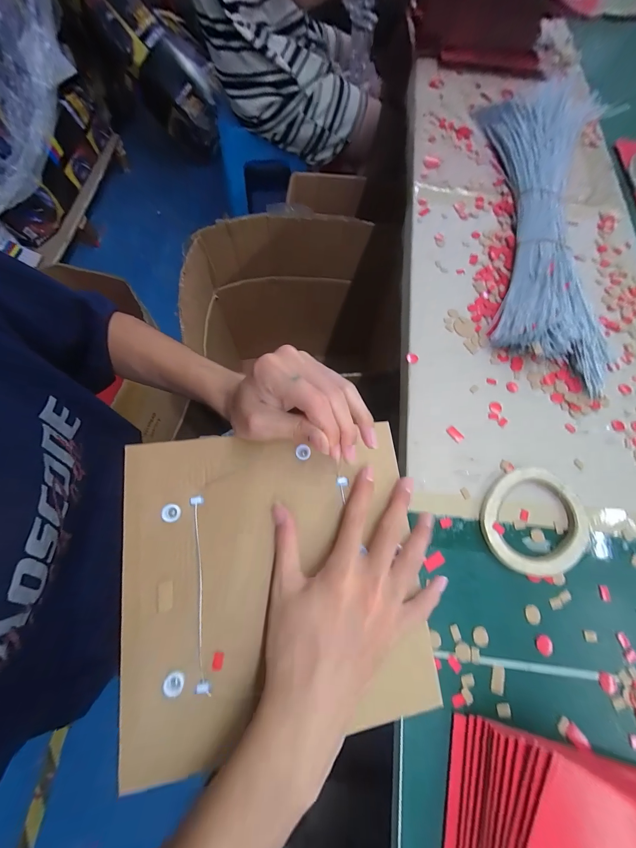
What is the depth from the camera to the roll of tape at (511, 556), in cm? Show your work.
Edge pixels: (479, 522), (589, 522)
True span parallel to the image plane: about 11.0 cm
Span in pixels = 589 - 479 = 110 px
Focal length: about 280 px
Distance = focal length * true span / span in pixels = 280 * 11.0 / 110 = 28.0 cm
